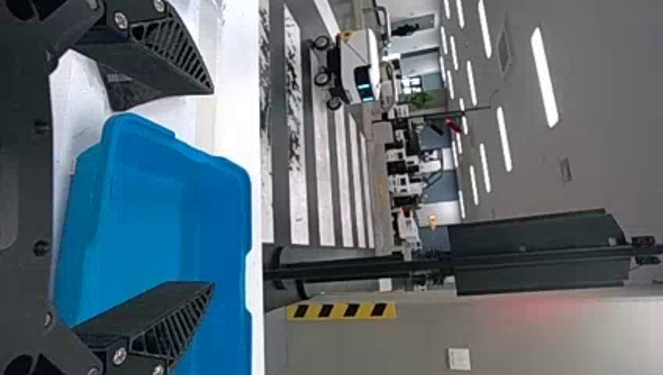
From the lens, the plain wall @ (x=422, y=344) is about 2.23m away.
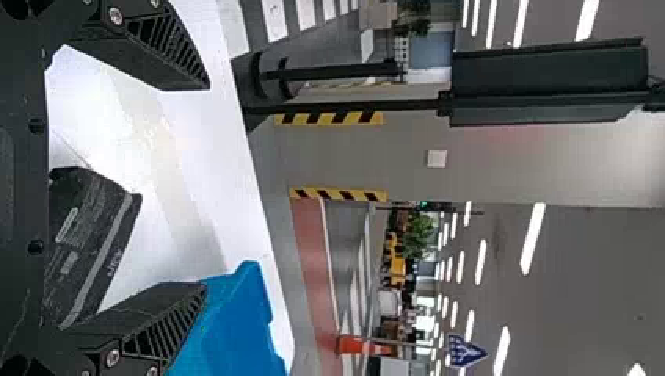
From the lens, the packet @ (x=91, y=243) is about 0.24m away.
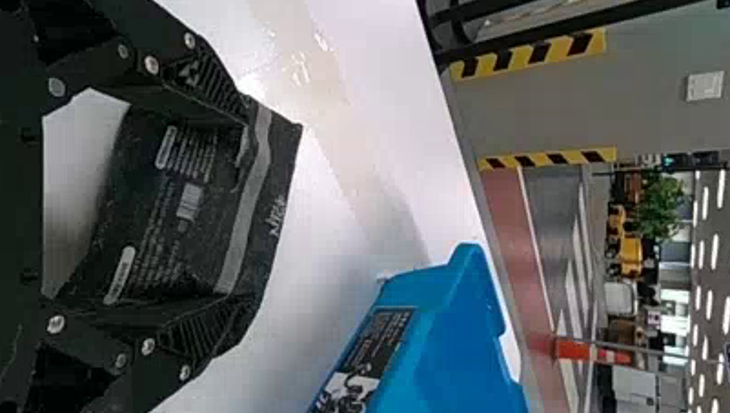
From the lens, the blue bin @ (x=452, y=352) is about 0.38m away.
